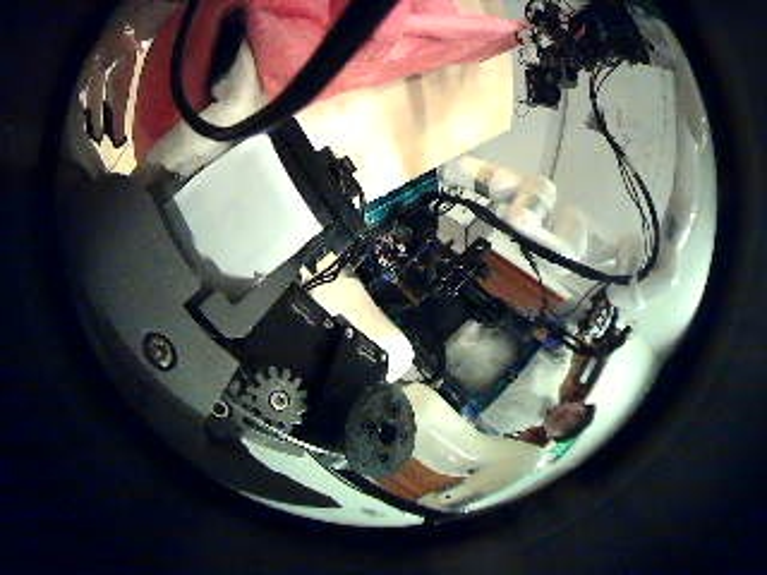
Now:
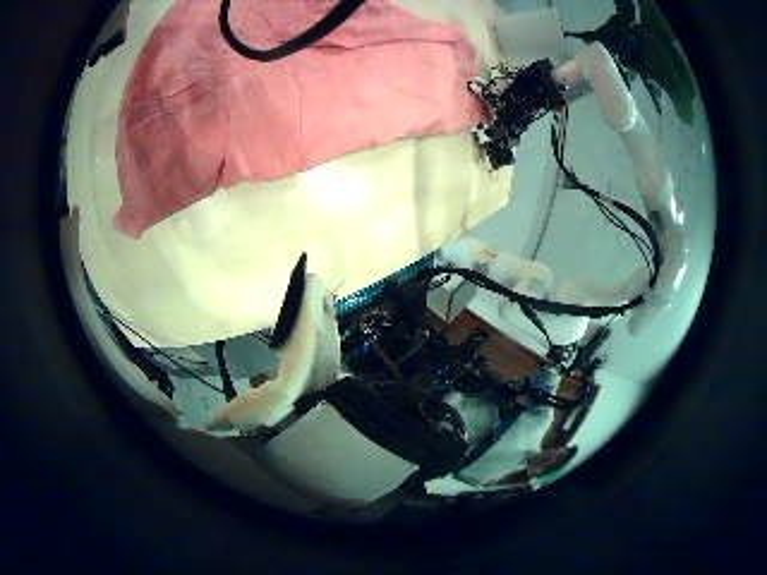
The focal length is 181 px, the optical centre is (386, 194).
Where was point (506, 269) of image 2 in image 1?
[506, 182]
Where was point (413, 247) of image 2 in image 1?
[409, 163]
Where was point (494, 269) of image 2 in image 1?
[494, 183]
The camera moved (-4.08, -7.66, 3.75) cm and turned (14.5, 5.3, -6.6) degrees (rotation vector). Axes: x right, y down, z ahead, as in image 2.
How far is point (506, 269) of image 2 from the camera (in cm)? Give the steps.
In image 1: (506, 182)
Lens distortion: too large to triangulate
Depth by eye ≈ 36.5 cm
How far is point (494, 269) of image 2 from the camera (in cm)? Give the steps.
In image 1: (494, 183)
Lens distortion: too large to triangulate
Depth by eye ≈ 38.5 cm
